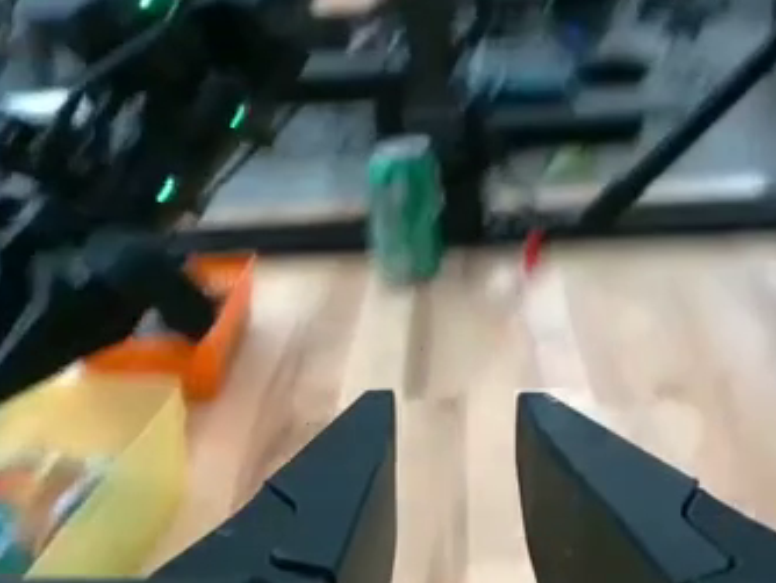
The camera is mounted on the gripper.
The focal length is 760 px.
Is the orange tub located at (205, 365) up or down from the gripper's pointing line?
Go down.
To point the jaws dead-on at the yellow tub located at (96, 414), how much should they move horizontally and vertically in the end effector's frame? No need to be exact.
Move 19 cm left and 17 cm down.
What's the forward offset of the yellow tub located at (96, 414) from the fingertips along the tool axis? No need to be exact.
Something like 31 cm.
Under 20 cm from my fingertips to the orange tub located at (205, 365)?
no
